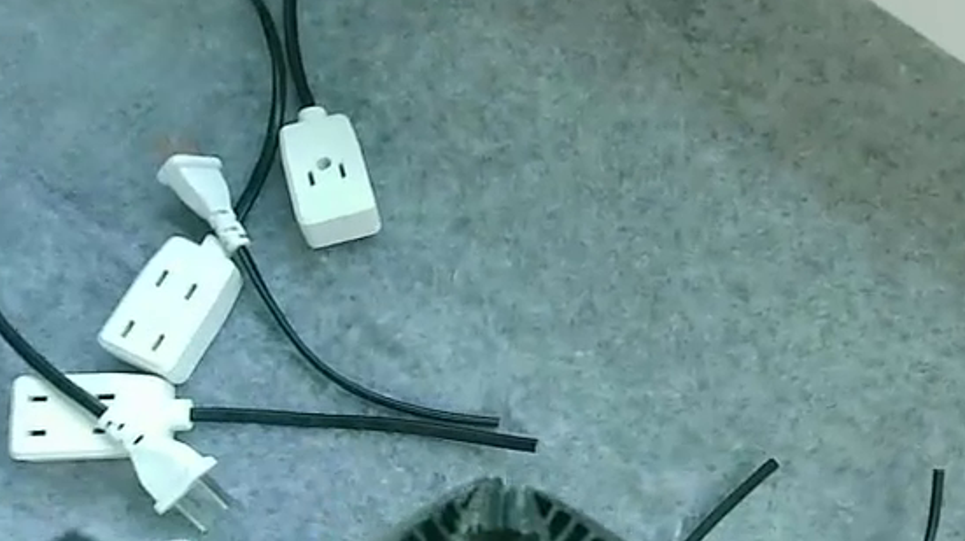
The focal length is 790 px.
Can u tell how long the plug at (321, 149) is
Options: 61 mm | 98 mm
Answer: 61 mm
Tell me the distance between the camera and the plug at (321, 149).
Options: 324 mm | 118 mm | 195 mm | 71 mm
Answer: 324 mm
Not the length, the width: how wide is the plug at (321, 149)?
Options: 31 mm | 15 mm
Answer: 31 mm
